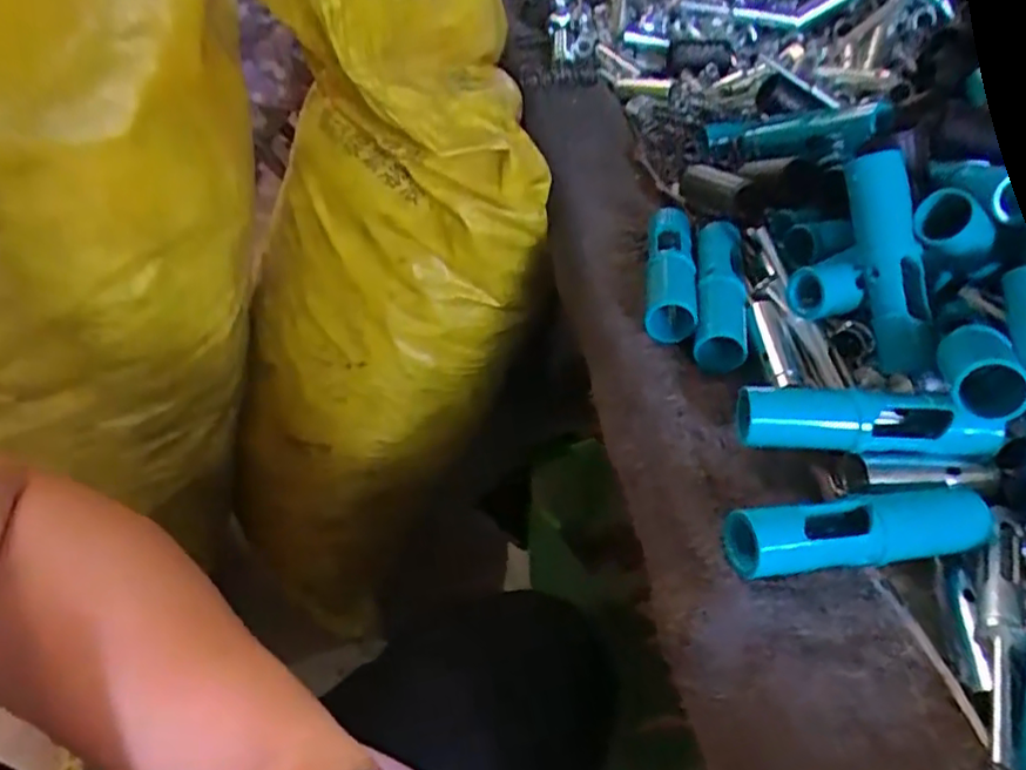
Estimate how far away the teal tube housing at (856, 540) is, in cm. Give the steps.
Edges: (723, 546), (993, 517)
Physical span ≈ 12.3 cm
Span in pixels = √((993 - 723)² + (546 - 517)²) = 272 px
Focal length ≈ 710 px
Distance from the camera = focal length × physical span / span in pixels = 710 × 12.3 / 272 = 32.1 cm
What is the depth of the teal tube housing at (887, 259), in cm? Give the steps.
Edges: (871, 154), (913, 375)
Physical span ≈ 12.2 cm
Span in pixels = √((913 - 871)² + (375 - 154)²) = 225 px
Distance from the camera = focal length × physical span / span in pixels = 710 × 12.2 / 225 = 38.5 cm
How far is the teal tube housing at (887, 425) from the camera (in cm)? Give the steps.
Edges: (735, 417), (1006, 427)
Physical span ≈ 13.5 cm
Span in pixels = √((1006 - 735)² + (427 - 417)²) = 271 px
Distance from the camera = focal length × physical span / span in pixels = 710 × 13.5 / 271 = 35.4 cm
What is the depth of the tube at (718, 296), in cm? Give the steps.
Edges: (721, 220), (721, 374)
Physical span ≈ 9.4 cm
Span in pixels = 374 - 220 = 154 px
Distance from the camera = focal length × physical span / span in pixels = 710 × 9.4 / 154 = 43.3 cm
